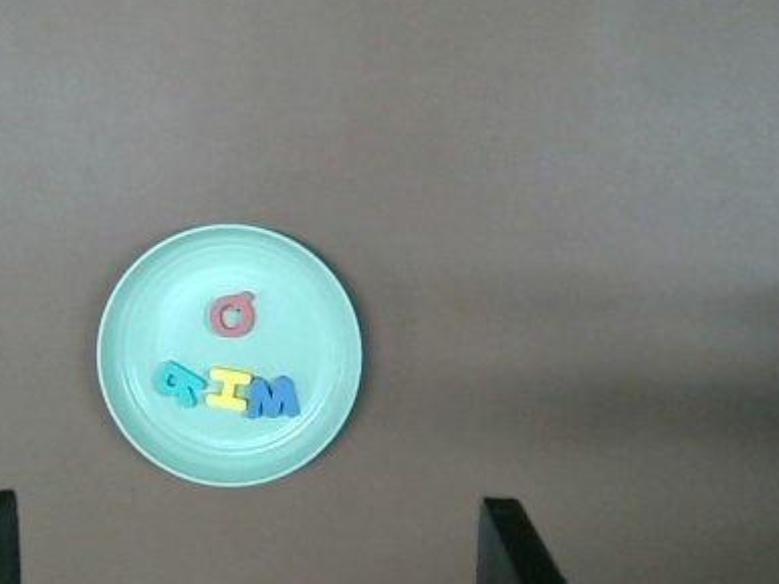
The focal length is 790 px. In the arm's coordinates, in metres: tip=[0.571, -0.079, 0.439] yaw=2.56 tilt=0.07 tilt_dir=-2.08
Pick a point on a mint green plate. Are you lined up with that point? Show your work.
Mint green plate: at (303, 338)
Spot straight below the gripper: (289, 309)
Offset right in the picture: about 0.010 m
Offset up in the picture: about -0.023 m
Picture right, in the arm's axes = (cos(yaw), sin(yaw)) = (cos(2.56), sin(2.56)) = (-0.836, 0.549)
Picture up, in the arm's axes = (-sin(yaw), cos(yaw)) = (-0.549, -0.836)
Move = offset right * picture right + offset up * picture up = 0.010 * (-0.836, 0.549) + (-0.023) * (-0.549, -0.836) = (0.004, 0.025) m
Target = tip + move = (0.571, -0.079) + (0.004, 0.025) = (0.575, -0.054) m
Distance to move = sqrt(0.004^2 + 0.025^2) = 0.025 m
Lined up (within 0.02 m)? 0.025 >= 0.02, so no
